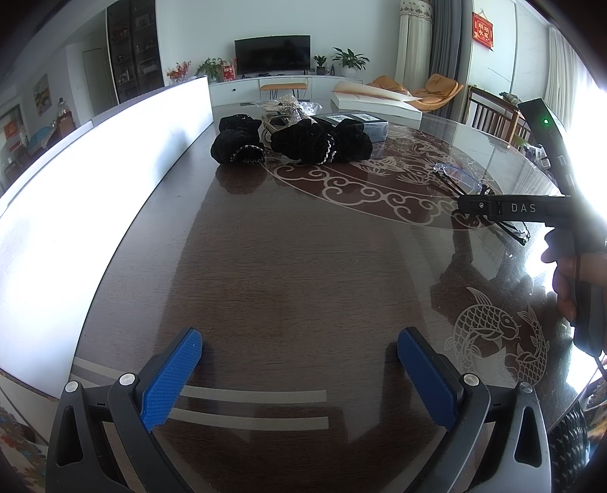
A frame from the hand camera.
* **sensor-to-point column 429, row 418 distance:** 3.3 inches
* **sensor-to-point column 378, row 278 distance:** 5.6 inches
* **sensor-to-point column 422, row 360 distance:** 3.2 inches
